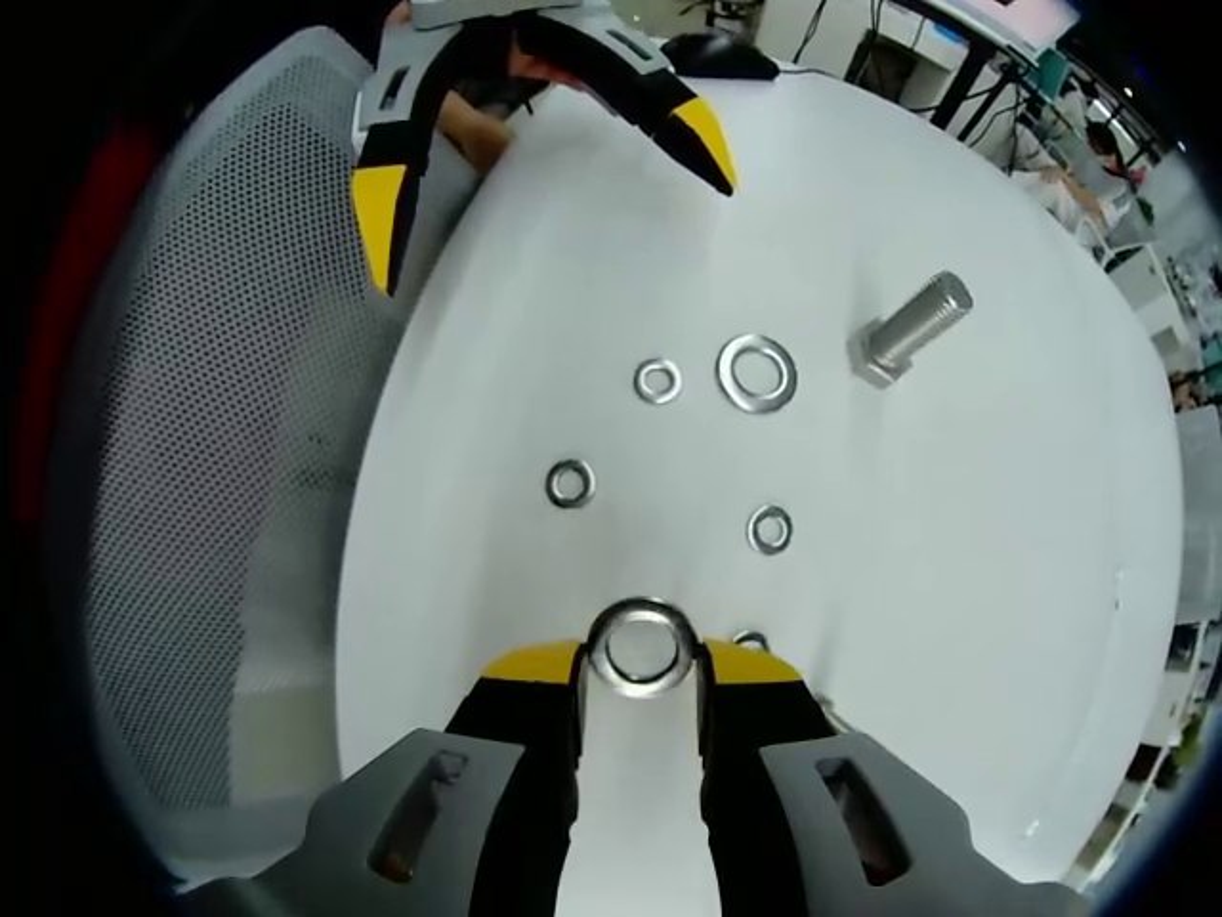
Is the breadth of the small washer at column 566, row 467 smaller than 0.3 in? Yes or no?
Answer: No.
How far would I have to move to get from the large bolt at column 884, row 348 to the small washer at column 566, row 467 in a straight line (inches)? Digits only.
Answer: 6
